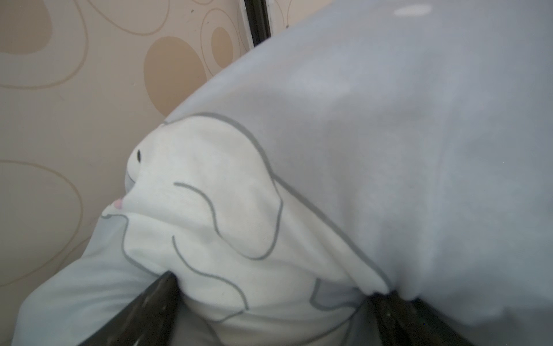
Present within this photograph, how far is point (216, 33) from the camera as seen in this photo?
322mm

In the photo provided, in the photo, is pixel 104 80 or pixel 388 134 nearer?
pixel 388 134

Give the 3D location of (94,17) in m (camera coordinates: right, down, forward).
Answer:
(-0.178, -0.143, 0.190)

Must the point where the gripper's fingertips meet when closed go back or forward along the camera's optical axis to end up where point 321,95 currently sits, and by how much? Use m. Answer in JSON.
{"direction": "back", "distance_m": 0.025}

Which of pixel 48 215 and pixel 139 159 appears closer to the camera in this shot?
pixel 139 159

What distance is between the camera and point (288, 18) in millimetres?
367

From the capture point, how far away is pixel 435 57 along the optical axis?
6.4 centimetres

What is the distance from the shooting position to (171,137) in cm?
8.2

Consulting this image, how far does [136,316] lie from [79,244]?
0.217 meters

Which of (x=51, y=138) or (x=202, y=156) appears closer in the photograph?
(x=202, y=156)

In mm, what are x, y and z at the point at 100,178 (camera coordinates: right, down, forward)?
(-195, 6, 215)

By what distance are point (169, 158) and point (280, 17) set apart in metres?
0.403

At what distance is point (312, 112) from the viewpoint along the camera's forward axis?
7.0cm

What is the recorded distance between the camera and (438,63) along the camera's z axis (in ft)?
0.207

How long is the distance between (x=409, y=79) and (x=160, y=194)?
0.333ft

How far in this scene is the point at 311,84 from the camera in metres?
0.072

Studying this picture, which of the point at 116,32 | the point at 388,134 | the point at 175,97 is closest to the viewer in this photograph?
the point at 388,134

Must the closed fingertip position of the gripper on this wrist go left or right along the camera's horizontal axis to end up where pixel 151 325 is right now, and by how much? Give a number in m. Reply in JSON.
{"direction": "left", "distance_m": 0.048}

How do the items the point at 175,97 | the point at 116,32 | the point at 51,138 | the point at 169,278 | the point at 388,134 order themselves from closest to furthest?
the point at 388,134 < the point at 169,278 < the point at 51,138 < the point at 116,32 < the point at 175,97

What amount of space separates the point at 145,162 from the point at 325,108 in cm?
7.9

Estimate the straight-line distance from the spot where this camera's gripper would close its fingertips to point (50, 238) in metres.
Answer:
0.237

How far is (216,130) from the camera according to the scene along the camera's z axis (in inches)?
3.03

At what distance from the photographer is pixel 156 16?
239 millimetres

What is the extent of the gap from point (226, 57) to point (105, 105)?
210 millimetres

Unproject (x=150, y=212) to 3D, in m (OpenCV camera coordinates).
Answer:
(-0.054, 0.016, 0.083)

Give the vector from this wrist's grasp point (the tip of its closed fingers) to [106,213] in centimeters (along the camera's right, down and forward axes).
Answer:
(-8.3, -3.2, 0.0)

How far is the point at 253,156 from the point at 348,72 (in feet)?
0.147
